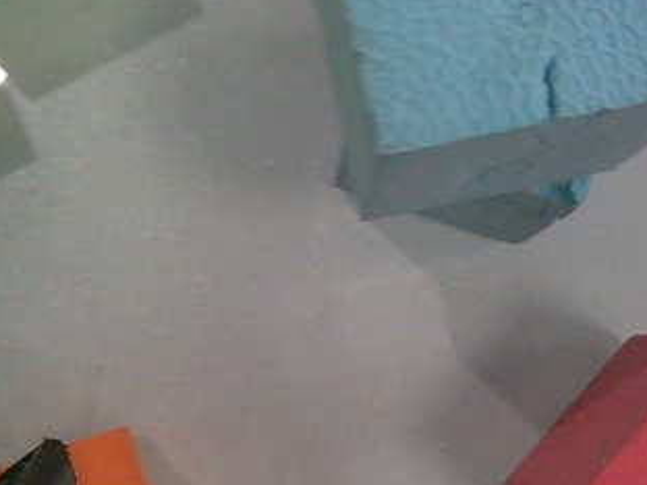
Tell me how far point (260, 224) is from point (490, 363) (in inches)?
3.10

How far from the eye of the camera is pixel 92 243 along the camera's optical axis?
24.5 centimetres

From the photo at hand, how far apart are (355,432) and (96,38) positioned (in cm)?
14.2

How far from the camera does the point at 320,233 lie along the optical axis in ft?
0.808

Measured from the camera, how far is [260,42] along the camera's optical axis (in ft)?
0.845

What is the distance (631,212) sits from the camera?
0.814 ft

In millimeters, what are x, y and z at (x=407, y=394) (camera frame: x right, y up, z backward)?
(24, -44, -237)

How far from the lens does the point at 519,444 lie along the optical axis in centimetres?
23.5

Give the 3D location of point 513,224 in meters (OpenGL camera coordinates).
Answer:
(0.053, 0.005, -0.231)

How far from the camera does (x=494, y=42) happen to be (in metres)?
0.132

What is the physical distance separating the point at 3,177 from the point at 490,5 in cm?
16.8

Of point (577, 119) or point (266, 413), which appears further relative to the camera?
point (266, 413)

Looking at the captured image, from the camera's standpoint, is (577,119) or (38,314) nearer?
(577,119)

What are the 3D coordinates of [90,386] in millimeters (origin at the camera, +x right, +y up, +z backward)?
(-67, -42, -236)

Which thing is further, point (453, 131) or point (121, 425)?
point (121, 425)

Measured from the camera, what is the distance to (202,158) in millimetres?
250

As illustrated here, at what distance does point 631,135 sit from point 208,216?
0.432 ft

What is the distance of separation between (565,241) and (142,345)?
0.128 meters

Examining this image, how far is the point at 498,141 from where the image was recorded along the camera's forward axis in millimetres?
136

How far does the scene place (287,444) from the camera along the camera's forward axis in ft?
0.769

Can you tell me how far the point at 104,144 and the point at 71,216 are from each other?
24 mm
